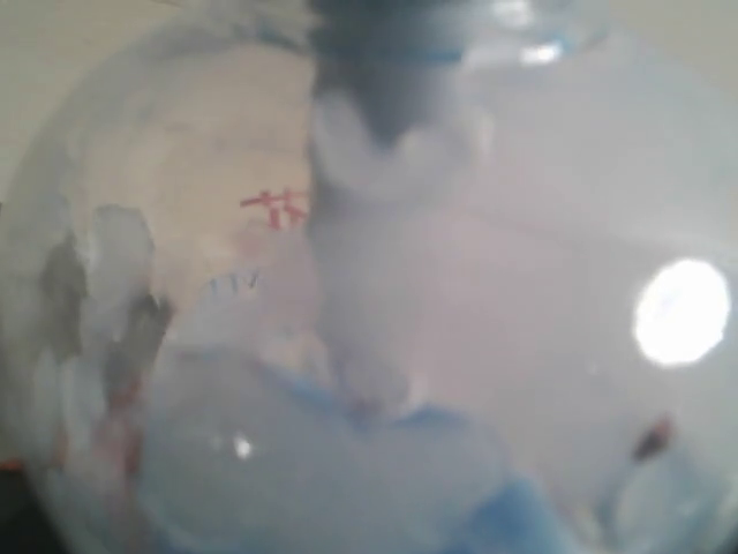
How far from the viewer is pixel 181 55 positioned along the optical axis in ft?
1.078

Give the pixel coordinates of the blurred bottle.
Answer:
[381,290]

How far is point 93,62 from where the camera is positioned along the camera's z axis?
0.348 m

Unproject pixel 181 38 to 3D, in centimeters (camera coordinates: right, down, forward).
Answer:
(-10.9, -12.6, 33.8)

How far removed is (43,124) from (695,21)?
414mm

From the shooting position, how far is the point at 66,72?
33.8 cm

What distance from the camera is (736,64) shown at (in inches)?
16.00

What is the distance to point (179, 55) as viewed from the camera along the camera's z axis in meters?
0.328

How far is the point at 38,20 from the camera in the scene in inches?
14.48

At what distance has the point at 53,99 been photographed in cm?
32.0

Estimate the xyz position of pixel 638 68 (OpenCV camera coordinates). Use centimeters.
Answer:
(17.8, -12.1, 37.7)

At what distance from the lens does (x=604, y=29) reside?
1.267 ft
